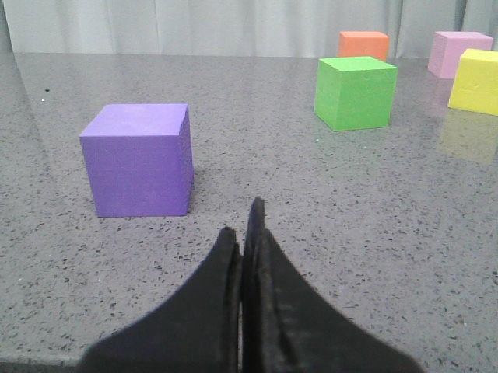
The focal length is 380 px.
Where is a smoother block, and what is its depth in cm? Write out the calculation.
Location: (475, 92)
Endpoints: (473, 110), (483, 50)
Size in the image = √((483 - 473)² + (110 - 50)²) = 61 px
Actual size ≈ 7.0 cm
Distance = focal length × actual size / size in the image = 380 × 7.0 / 61 = 43.6 cm
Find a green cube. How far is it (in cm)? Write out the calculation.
Location: (355, 85)
Endpoints: (316, 90), (392, 96)
Size in the image = √((392 - 316)² + (96 - 90)²) = 76 px
Actual size ≈ 8.1 cm
Distance = focal length × actual size / size in the image = 380 × 8.1 / 76 = 40.5 cm
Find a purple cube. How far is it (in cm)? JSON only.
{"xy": [135, 144], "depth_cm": 23.3}
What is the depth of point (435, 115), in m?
0.43
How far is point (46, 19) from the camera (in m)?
0.72
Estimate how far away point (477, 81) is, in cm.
43.0
